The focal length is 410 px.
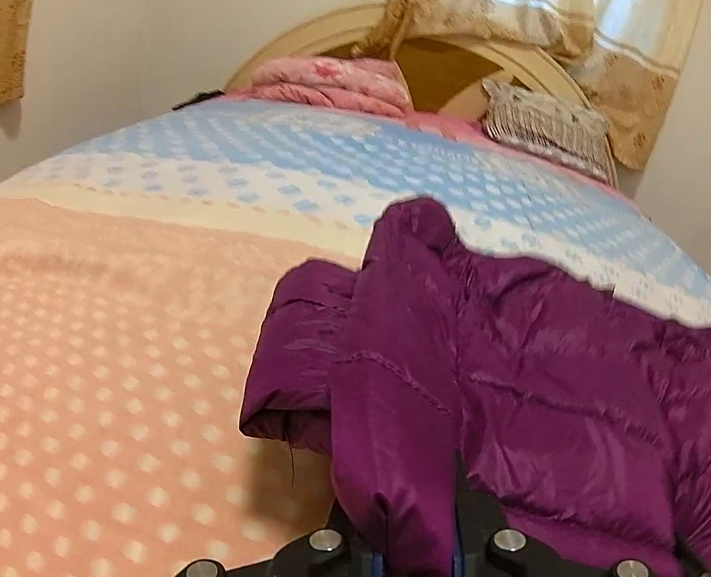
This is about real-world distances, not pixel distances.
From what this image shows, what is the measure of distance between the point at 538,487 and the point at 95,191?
57.5 cm

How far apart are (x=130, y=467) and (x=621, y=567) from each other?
20.5 centimetres

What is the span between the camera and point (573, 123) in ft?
4.707

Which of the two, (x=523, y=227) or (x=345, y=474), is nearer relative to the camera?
(x=345, y=474)

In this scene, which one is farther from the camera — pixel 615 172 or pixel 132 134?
pixel 615 172

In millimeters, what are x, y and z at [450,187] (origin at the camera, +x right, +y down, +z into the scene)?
(156, -174, 665)

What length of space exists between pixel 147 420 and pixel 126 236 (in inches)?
9.38

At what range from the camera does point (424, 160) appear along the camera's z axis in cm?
80.5

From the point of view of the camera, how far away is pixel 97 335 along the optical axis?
238 mm

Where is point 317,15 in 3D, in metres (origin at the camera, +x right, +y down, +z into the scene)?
(-0.218, -1.265, 1.561)

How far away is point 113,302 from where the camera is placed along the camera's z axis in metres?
0.269

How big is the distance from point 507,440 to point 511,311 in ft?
0.345

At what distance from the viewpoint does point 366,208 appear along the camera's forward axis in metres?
0.499

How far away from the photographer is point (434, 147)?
985mm

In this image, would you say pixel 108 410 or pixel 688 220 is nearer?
pixel 108 410

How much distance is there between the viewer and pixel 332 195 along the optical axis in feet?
1.698

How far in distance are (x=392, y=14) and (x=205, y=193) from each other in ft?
4.858

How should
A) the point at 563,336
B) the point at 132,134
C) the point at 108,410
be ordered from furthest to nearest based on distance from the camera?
the point at 132,134, the point at 563,336, the point at 108,410

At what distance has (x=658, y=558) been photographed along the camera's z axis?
0.377ft

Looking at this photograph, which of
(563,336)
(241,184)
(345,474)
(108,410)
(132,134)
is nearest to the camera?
(345,474)

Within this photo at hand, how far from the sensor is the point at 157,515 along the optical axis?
5.89 inches

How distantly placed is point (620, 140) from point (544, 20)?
2.191 ft

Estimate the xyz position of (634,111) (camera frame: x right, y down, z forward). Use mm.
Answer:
(1257, -917, 1470)
